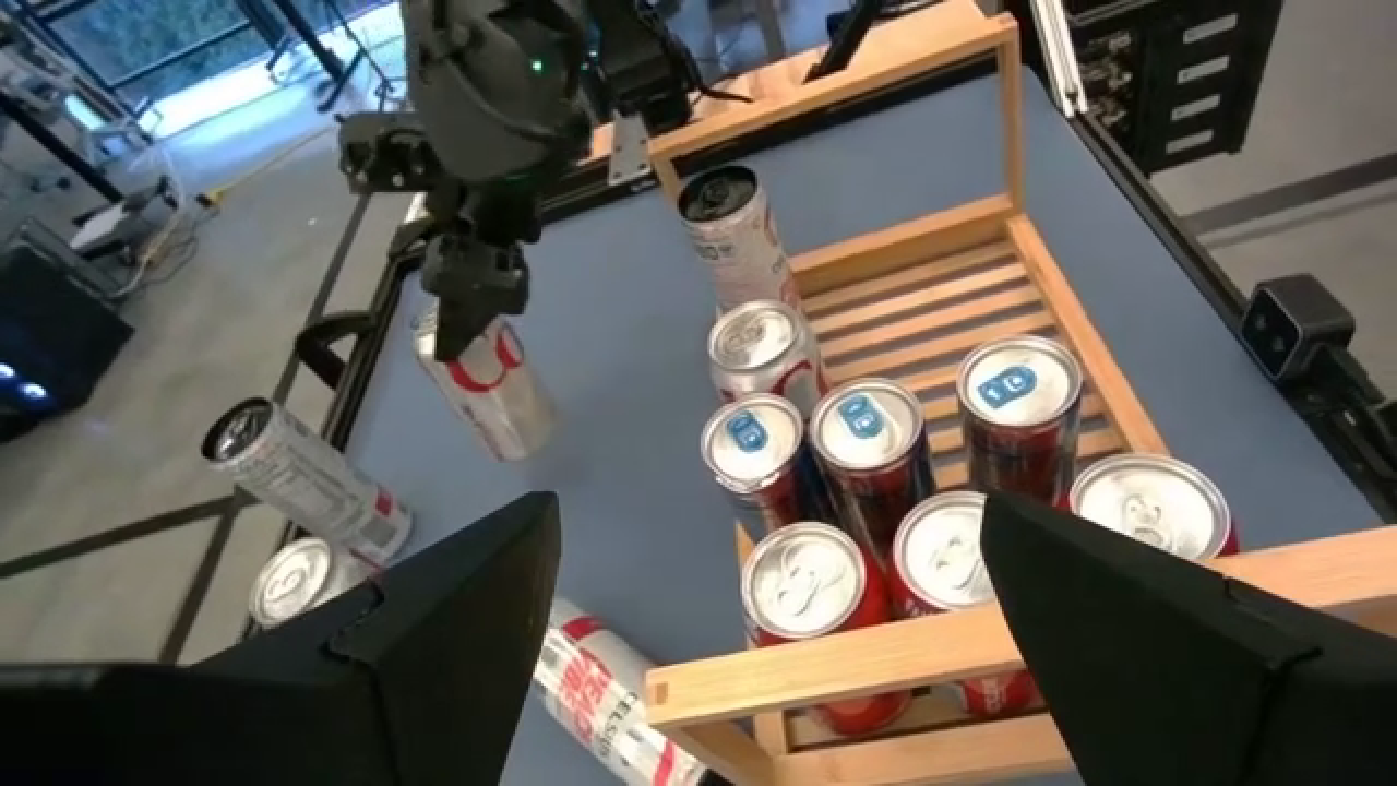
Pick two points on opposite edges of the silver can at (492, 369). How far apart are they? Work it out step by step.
True size ~ 6.1 cm
Edge pixels: (449, 400), (522, 349)
Size in pixels = sqrt((522 - 449)**2 + (400 - 349)**2) = 89 px
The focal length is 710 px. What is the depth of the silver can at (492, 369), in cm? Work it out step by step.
Depth = focal length * true size / size in pixels = 710 * 6.1 / 89 = 48.7 cm
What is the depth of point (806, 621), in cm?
28.9
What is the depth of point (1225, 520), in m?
0.26
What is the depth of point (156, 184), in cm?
377.8
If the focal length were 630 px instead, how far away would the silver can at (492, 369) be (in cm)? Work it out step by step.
Depth = focal length * true size / size in pixels = 630 * 6.1 / 89 = 43.2 cm
